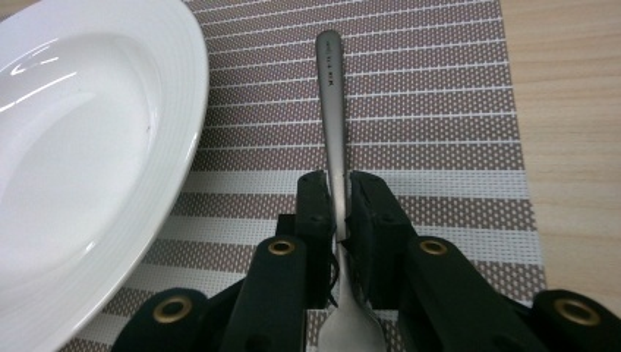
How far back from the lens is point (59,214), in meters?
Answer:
0.159
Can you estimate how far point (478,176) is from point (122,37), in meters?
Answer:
0.188
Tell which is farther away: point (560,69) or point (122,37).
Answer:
point (122,37)
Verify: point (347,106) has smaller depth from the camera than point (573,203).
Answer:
no
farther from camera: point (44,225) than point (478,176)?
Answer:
yes
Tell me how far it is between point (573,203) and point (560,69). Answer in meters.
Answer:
0.057
